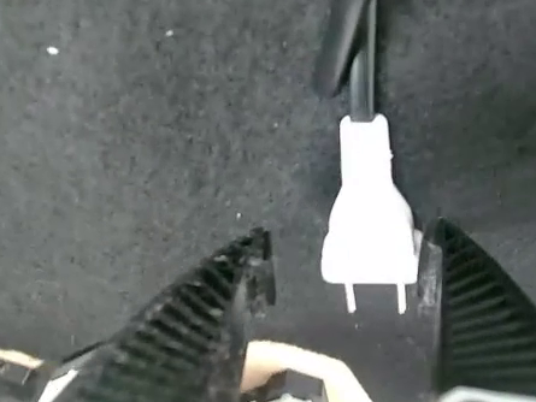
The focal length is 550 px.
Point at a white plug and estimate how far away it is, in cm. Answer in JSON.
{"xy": [372, 238], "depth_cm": 12.0}
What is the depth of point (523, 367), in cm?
8.6
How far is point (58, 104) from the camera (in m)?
0.120
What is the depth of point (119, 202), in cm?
13.5
